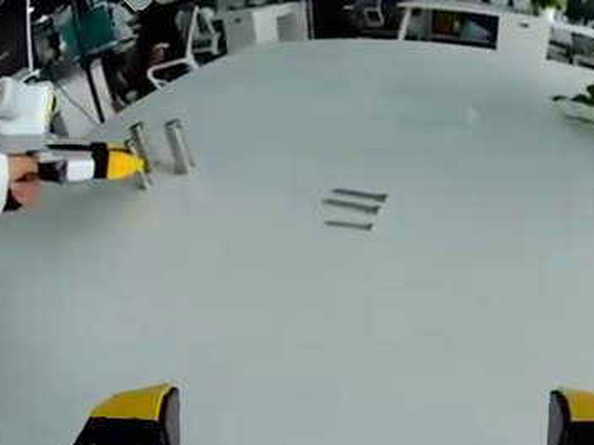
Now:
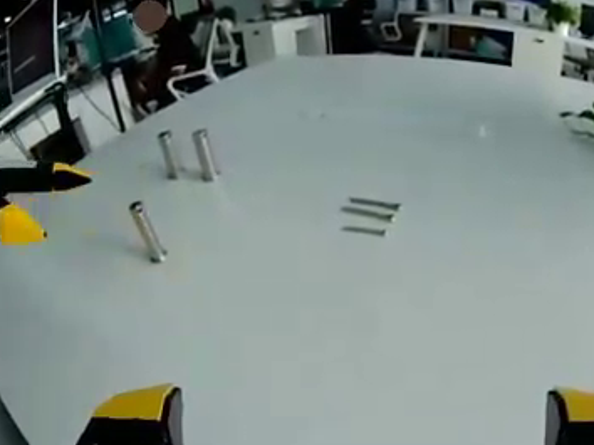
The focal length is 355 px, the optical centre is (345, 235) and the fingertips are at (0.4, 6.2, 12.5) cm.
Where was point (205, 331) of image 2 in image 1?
[185, 335]
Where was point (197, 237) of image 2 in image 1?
[177, 231]
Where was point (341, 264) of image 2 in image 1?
[327, 259]
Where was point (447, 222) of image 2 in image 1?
[438, 214]
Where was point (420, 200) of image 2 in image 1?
[407, 191]
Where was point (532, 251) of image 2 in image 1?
[530, 245]
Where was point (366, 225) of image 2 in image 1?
[352, 218]
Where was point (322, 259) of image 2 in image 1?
[305, 257]
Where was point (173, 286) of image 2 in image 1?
[151, 285]
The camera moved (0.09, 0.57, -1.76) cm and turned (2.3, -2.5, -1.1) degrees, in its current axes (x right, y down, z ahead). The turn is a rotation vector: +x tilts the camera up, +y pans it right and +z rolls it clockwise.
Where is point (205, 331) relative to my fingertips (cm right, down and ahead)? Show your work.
Match in image 1: (185, 335)
Lens distortion: too large to triangulate
Depth by eye: about 24.3 cm
Right of the camera: about -10.5 cm
Down from the camera: about 7.2 cm
From the fingertips = (right, down, depth) - fingertips = (-10.5, 7.2, 24.3) - (0.4, 6.2, 12.5) = (-10.9, 1.0, 11.8) cm
Between the fingers? no
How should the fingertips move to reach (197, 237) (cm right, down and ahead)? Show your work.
Match in image 1: (177, 231)
Lens distortion: too large to triangulate
Depth by eye: about 33.6 cm
Right of the camera: about -15.0 cm
Down from the camera: about 0.2 cm
From the fingertips = (right, down, depth) - fingertips = (-15.0, 0.2, 33.6) - (0.4, 6.2, 12.5) = (-15.4, -6.0, 21.1) cm
Between the fingers? no
